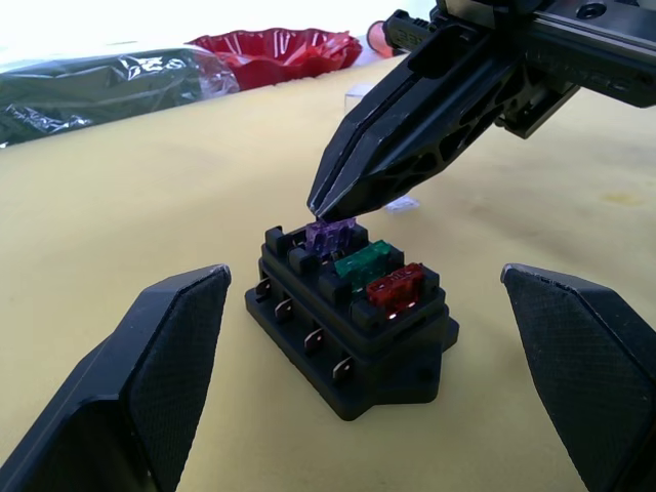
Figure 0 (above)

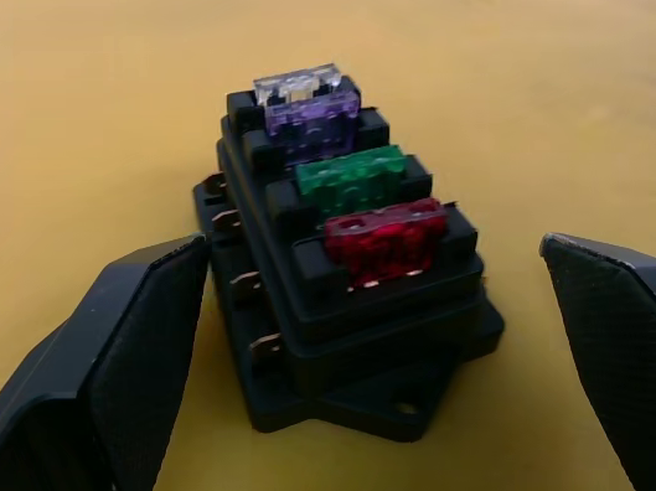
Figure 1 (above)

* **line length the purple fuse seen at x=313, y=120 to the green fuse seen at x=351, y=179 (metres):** 0.02
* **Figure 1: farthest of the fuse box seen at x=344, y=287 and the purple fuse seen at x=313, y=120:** purple fuse
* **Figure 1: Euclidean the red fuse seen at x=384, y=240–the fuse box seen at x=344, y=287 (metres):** 0.01
